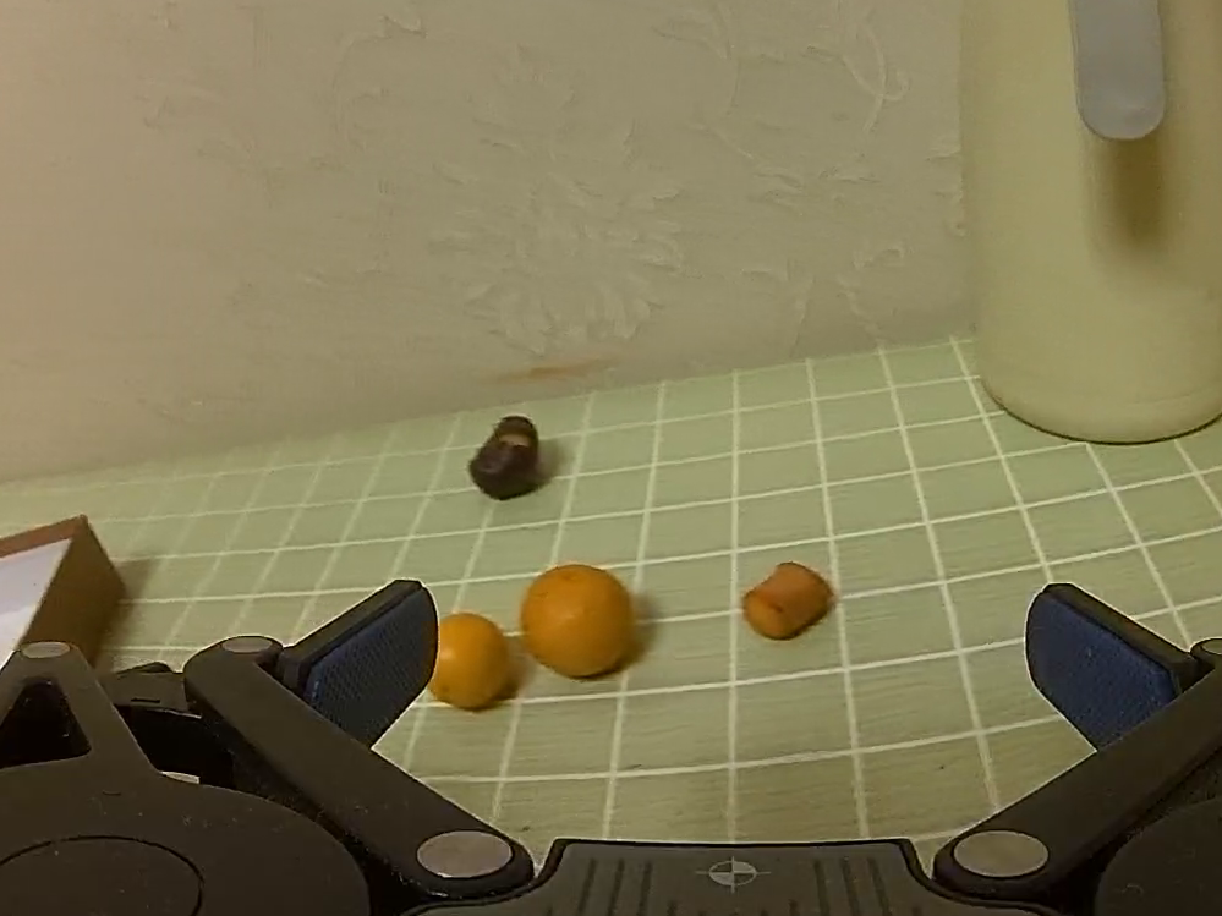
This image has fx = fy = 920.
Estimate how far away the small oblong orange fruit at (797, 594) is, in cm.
31.7
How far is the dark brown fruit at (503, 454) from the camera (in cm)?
43.0
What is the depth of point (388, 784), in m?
0.066
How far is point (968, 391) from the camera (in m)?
0.426
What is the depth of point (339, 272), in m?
0.480
